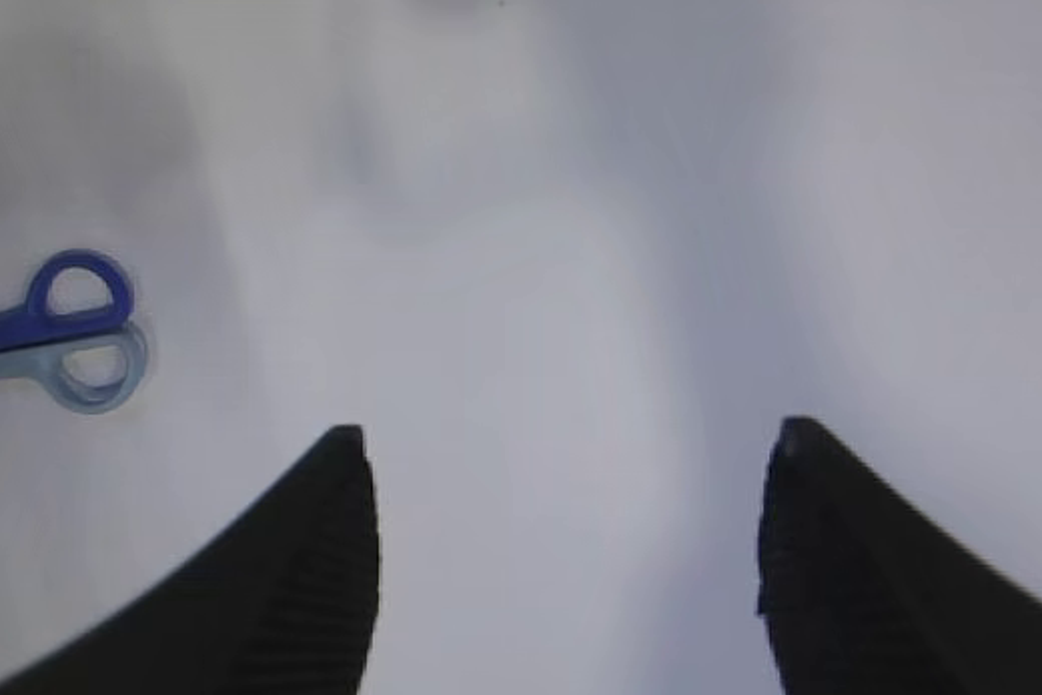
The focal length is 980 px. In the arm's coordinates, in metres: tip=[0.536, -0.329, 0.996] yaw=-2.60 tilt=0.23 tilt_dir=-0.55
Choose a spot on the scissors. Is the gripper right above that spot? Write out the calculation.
Scissors: pixel (29, 341)
Where the gripper would land: (616, 187)
Error right in the picture ≈ -0.190 m
Error up in the picture ≈ -0.052 m
Picture right, in the arm's axes = (cos(yaw), sin(yaw)) = (cos(-2.60), sin(-2.60)) = (-0.857, -0.516)
Picture up, in the arm's axes = (-sin(yaw), cos(yaw)) = (0.516, -0.857)
Move = error right × picture right + error up × picture up = -0.190 × (-0.857, -0.516) + (-0.052) × (0.516, -0.857) = (0.136, 0.143) m
Goal = tip + move = (0.536, -0.329) + (0.136, 0.143) = (0.672, -0.186) m
Distance to move = √(0.136² + 0.143²) = 0.197 m
Lined up (within 0.02 m)? 0.197 ≥ 0.02, so no
